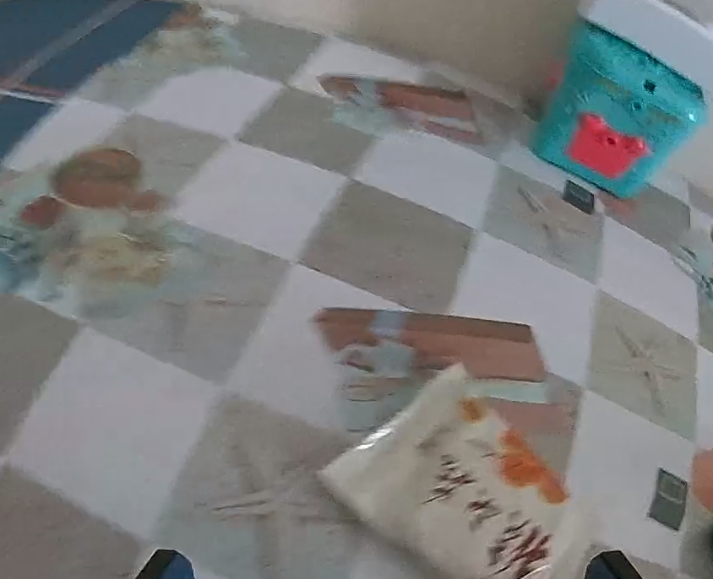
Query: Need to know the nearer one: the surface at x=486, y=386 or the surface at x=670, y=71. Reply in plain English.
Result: The surface at x=486, y=386, it seems.
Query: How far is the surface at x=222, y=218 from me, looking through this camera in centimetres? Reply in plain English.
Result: I'd estimate 22.7 cm.
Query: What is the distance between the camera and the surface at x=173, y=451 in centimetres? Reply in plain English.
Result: Maybe 16.5 cm.
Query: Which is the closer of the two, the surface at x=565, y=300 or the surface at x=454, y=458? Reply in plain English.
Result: The nearer one is the surface at x=454, y=458.
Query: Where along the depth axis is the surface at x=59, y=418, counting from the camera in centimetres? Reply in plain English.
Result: About 16.5 cm from the camera.
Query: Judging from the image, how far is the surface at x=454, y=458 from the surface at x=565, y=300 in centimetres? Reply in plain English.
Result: Approximately 11.1 cm.
